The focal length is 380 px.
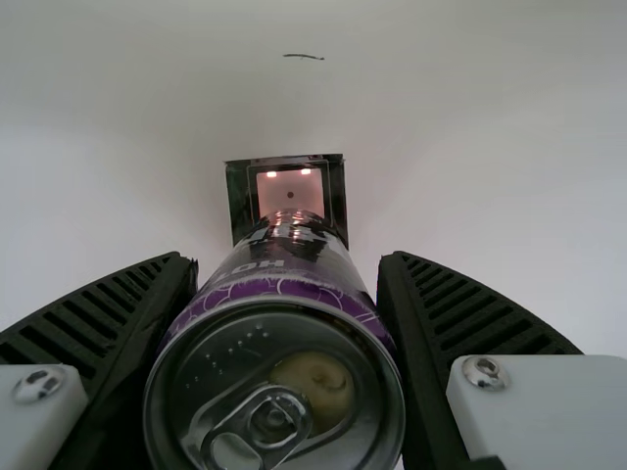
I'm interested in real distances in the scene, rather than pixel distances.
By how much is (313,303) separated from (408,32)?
0.192 meters

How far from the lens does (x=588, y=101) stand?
8.86 inches

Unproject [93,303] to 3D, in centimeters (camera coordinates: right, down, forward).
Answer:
(-5.4, 1.8, 9.3)

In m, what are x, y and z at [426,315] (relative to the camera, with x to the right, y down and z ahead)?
(0.027, 0.021, 0.092)

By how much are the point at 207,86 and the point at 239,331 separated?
0.176 metres

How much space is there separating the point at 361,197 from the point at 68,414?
0.189 meters

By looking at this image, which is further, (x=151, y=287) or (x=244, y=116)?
(x=244, y=116)

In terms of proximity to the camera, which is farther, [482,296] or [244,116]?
[244,116]

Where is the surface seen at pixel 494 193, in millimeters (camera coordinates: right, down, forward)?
(111, -22, 234)

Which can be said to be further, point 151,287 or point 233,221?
point 233,221

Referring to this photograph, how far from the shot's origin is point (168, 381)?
0.083 m

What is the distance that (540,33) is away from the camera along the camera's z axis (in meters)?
0.218

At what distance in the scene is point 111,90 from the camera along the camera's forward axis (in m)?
0.217

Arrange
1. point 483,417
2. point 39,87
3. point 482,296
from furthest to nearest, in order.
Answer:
1. point 39,87
2. point 482,296
3. point 483,417

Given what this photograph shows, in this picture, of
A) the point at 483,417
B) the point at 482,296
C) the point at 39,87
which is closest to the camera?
the point at 483,417

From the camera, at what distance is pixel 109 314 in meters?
0.092

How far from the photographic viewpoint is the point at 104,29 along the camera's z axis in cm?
21.1

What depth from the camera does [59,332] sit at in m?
0.080

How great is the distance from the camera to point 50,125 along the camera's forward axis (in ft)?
0.721

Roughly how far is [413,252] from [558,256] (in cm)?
9.4

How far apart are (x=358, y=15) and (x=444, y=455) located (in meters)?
0.219

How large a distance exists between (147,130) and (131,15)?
0.206ft

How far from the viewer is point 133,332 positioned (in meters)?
0.086
